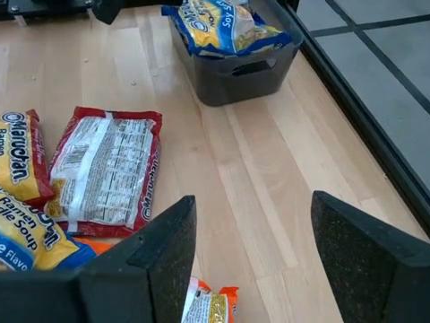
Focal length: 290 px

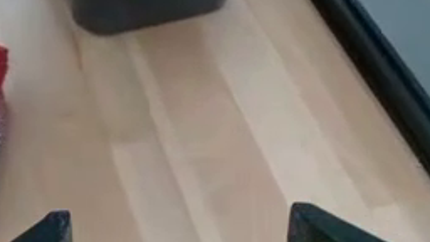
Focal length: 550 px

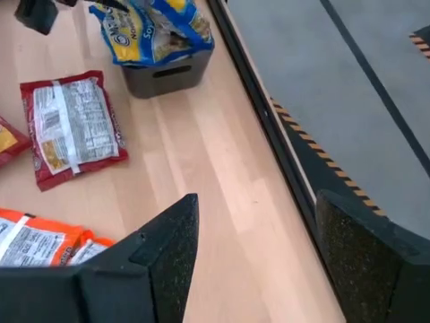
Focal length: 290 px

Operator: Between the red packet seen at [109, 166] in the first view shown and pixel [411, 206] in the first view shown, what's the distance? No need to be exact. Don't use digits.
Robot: Three hundred twenty-nine millimetres.
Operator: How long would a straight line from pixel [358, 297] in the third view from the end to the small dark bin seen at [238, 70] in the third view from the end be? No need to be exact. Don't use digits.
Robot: Three hundred two millimetres.
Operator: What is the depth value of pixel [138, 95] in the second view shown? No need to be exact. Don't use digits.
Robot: Three hundred sixty-five millimetres.
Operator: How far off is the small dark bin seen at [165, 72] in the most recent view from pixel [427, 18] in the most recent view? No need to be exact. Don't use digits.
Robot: Two thousand three hundred seventy-nine millimetres.
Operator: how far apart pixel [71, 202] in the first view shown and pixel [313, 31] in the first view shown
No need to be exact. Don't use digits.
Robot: Two thousand three millimetres.
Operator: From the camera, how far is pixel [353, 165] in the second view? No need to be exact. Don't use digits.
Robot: Three hundred sixty-seven millimetres.
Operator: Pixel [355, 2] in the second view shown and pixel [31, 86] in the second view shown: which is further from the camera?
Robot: Pixel [355, 2] in the second view shown.
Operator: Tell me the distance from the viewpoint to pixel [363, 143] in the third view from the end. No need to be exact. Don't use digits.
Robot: Three hundred sixty-three millimetres.
